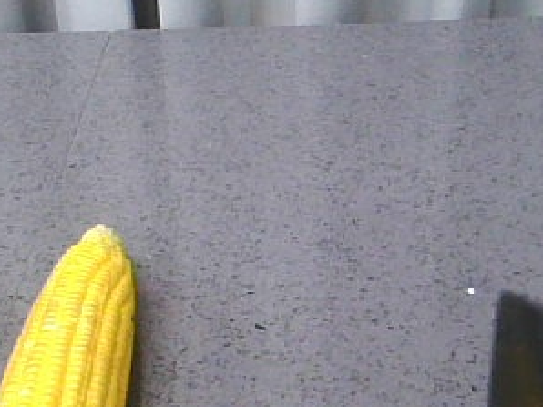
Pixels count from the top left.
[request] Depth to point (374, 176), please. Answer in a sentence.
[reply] Judging by eye, point (374, 176) is 21.3 in from the camera.
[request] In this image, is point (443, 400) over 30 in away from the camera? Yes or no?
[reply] no
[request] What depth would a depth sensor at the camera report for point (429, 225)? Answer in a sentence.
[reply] From where the picture was taken, point (429, 225) is about 19.7 in away.
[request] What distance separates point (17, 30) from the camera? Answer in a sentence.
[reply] The picture puts point (17, 30) at a depth of 29.6 in.
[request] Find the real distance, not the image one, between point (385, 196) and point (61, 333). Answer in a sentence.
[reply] The distance separating point (385, 196) and point (61, 333) is roughly 9.0 in.
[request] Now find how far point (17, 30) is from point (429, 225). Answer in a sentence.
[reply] The real-world distance between point (429, 225) and point (17, 30) is approximately 16.7 in.
